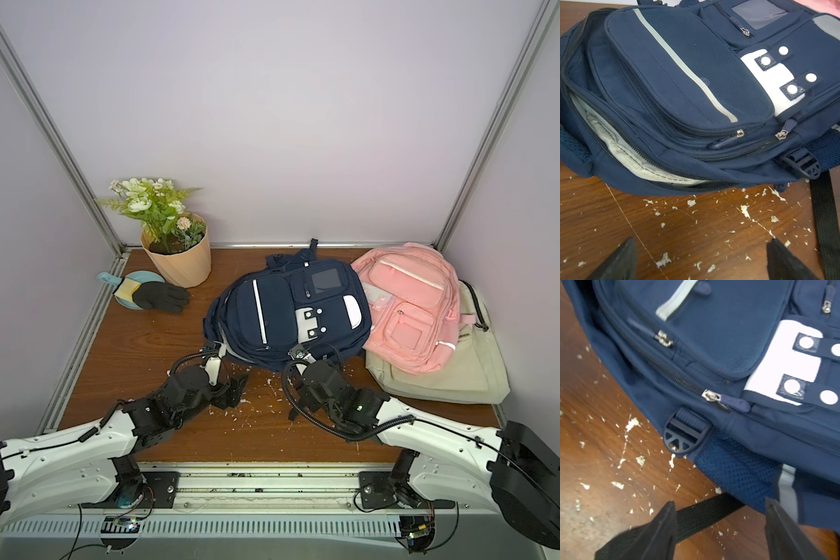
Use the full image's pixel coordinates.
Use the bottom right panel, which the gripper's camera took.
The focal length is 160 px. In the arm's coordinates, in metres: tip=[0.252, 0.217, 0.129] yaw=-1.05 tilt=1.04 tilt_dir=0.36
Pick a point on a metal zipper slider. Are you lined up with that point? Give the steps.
Metal zipper slider: at (710, 396)
Spot straight below the gripper: (686, 515)
Offset right in the picture ~ 0.001 m
Offset up in the picture ~ 0.087 m
Picture right, in the arm's axes = (cos(yaw), sin(yaw)) = (cos(-1.05), sin(-1.05)) = (0.498, -0.867)
Picture up, in the arm's axes = (-sin(yaw), cos(yaw)) = (0.867, 0.498)
Move = offset right * picture right + offset up * picture up = 0.001 * (0.498, -0.867) + 0.087 * (0.867, 0.498) = (0.076, 0.042) m
Target = tip + move = (0.252, 0.217) + (0.076, 0.042) = (0.328, 0.259) m
Distance to move = sqrt(0.076**2 + 0.042**2) = 0.087 m
Lined up (within 0.02 m)? 0.087 >= 0.02, so no
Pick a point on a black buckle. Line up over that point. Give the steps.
Black buckle: at (686, 431)
Spot straight below the gripper: (686, 515)
Offset right in the picture ~ -0.016 m
Offset up in the picture ~ 0.062 m
Picture right, in the arm's axes = (cos(yaw), sin(yaw)) = (cos(-1.05), sin(-1.05)) = (0.498, -0.867)
Picture up, in the arm's axes = (-sin(yaw), cos(yaw)) = (0.867, 0.498)
Move = offset right * picture right + offset up * picture up = -0.016 * (0.498, -0.867) + 0.062 * (0.867, 0.498) = (0.046, 0.045) m
Target = tip + move = (0.252, 0.217) + (0.046, 0.045) = (0.298, 0.262) m
Distance to move = sqrt(0.046**2 + 0.045**2) = 0.064 m
Lined up already (within 0.02 m)? 0.064 >= 0.02, so no
